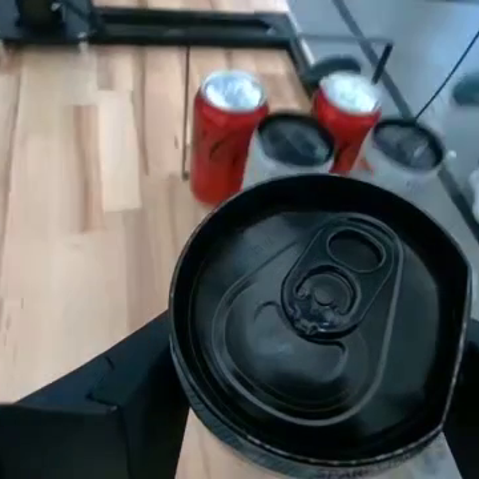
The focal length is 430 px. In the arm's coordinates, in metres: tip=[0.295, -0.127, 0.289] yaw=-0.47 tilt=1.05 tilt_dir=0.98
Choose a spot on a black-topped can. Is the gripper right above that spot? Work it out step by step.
Black-topped can: pixel (321, 294)
Going straight down, the gripper lands at: (314, 315)
Error right in the image ≈ -0.005 m
Error up in the image ≈ -0.009 m (as if seen from straight overhead; perspective puts the point's pixel above the landing spot)
Image right, in the arm's axes = (cos(yaw), sin(yaw)) = (cos(-0.47), sin(-0.47)) = (0.892, -0.453)
Image up, in the arm's axes = (-sin(yaw), cos(yaw)) = (0.453, 0.892)
Move = error right × image right + error up × image up = -0.005 × (0.892, -0.453) + (-0.009) × (0.453, 0.892) = (-0.009, -0.006) m
Goal = tip + move = (0.295, -0.127) + (-0.009, -0.006) = (0.286, -0.133) m
Length of the move = √((-0.009)² + (-0.006)²) = 0.011 m
Lined up (within 0.02 m)? 0.011 < 0.02, so yes
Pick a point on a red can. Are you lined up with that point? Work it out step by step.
Red can: pixel (229, 105)
Going straight down, the gripper lands at: (314, 315)
Error right in the image ≈ -0.023 m
Error up in the image ≈ 0.246 m
Image right, in the arm's axes = (cos(yaw), sin(yaw)) = (cos(-0.47), sin(-0.47)) = (0.892, -0.453)
Image up, in the arm's axes = (-sin(yaw), cos(yaw)) = (0.453, 0.892)
Move = error right × image right + error up × image up = -0.023 × (0.892, -0.453) + 0.246 × (0.453, 0.892) = (0.091, 0.230) m
Goal = tip + move = (0.295, -0.127) + (0.091, 0.230) = (0.386, 0.103) m
Length of the move = √(0.091² + 0.230²) = 0.247 m
Lined up (within 0.02 m)? 0.247 ≥ 0.02, so no
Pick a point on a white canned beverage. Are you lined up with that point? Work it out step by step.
White canned beverage: pixel (292, 145)
Going straight down, the gripper lands at: (314, 315)
Error right in the image ≈ 0.019 m (as if seen from straight overhead; perspective puts the point's pixel left of the landing spot)
Error up in the image ≈ 0.172 m
Image right, in the arm's axes = (cos(yaw), sin(yaw)) = (cos(-0.47), sin(-0.47)) = (0.892, -0.453)
Image up, in the arm's axes = (-sin(yaw), cos(yaw)) = (0.453, 0.892)
Move = error right × image right + error up × image up = 0.019 × (0.892, -0.453) + 0.172 × (0.453, 0.892) = (0.095, 0.145) m
Goal = tip + move = (0.295, -0.127) + (0.095, 0.145) = (0.390, 0.018) m
Length of the move = √(0.095² + 0.145²) = 0.173 m
Lined up (within 0.02 m)? 0.173 ≥ 0.02, so no
